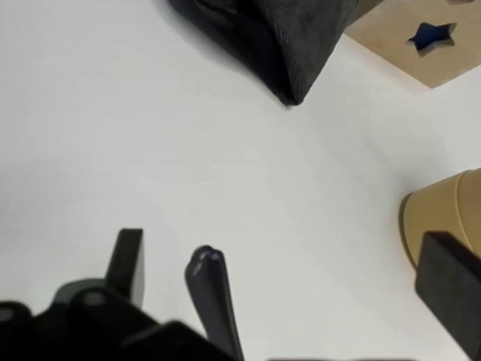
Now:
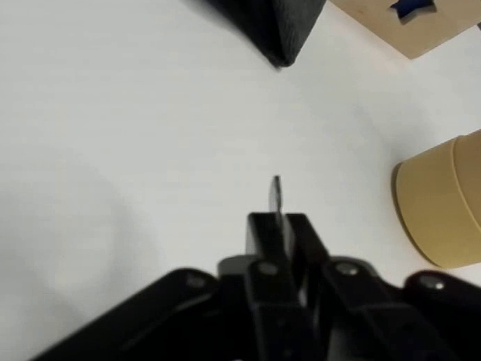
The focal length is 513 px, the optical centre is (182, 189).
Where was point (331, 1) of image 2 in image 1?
[347, 37]
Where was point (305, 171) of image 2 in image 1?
[309, 203]
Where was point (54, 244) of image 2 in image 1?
[68, 272]
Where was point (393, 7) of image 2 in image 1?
[411, 40]
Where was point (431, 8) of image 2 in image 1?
[449, 42]
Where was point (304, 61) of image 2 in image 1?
[316, 97]
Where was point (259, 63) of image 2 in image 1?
[269, 101]
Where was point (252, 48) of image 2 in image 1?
[263, 88]
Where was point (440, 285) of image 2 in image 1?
on the gripper
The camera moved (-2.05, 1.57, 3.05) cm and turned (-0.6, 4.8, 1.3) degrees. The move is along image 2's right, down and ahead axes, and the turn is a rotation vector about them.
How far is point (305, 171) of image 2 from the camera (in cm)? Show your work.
Match in image 1: (309, 203)
Lens distortion: small
With the camera's turn undone = (309, 203) rotated by (0.6, -4.8, -1.3) degrees = (264, 195)
Disparity in x = 264 - 305 = -41 px
Pixels from centre = 264 - 182 = 82 px
Depth = (focal length × move right - pixels from centre × move ahead) / disparity = (513 × (-2.05) - 82 × 3.05) / (-41) = (-1051.65 - 250.1) / (-41) = -1301.75 / (-41) = 31.8 cm
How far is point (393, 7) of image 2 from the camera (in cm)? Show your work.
Match in image 1: (411, 40)
Lens distortion: small
With the camera's turn undone = (411, 40) rotated by (0.6, -4.8, -1.3) degrees = (358, 35)
Disparity in x = 358 - 393 = -35 px
Pixels from centre = 358 - 182 = 176 px
Depth = (focal length × move right - pixels from centre × move ahead) / disparity = (513 × (-2.05) - 176 × 3.05) / (-35) = (-1051.65 - 536.8) / (-35) = -1588.45 / (-35) = 45.4 cm
